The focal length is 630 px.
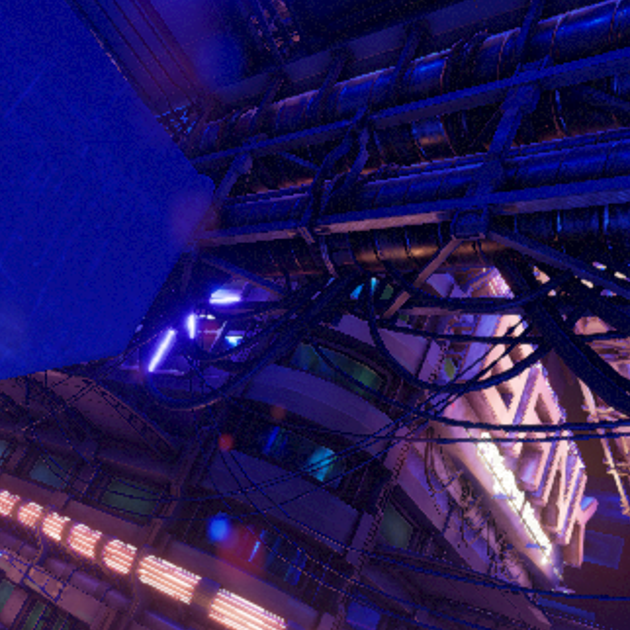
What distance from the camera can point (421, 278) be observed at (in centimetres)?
920

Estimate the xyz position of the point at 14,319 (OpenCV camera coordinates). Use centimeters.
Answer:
(-323, 5, 636)

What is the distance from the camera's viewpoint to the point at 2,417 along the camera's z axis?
82.6ft

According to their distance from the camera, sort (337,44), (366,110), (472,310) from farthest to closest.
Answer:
(337,44), (366,110), (472,310)

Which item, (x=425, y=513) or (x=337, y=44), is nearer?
(x=337, y=44)

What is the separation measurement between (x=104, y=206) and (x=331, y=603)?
44.7 feet

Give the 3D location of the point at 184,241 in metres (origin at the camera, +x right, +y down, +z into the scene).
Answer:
(-1.76, -0.95, 8.33)

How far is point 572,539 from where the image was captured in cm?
2915

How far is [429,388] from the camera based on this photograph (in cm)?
822

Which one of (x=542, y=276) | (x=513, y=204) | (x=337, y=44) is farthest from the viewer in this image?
(x=542, y=276)

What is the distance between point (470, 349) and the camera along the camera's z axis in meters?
20.5

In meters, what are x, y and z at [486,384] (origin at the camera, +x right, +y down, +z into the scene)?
(2.00, 0.88, 7.89)

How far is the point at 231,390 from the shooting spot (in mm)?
9788

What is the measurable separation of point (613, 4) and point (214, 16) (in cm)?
747

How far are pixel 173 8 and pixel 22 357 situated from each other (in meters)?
10.0

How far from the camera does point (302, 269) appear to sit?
423 inches

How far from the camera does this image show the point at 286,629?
48.5 ft

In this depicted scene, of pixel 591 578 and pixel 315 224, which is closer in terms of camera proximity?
pixel 315 224

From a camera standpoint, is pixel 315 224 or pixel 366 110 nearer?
pixel 315 224

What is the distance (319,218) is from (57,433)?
17.3 meters

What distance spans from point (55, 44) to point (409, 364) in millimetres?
14981

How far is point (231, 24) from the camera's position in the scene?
13350 mm

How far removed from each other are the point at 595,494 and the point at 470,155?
71.3 metres
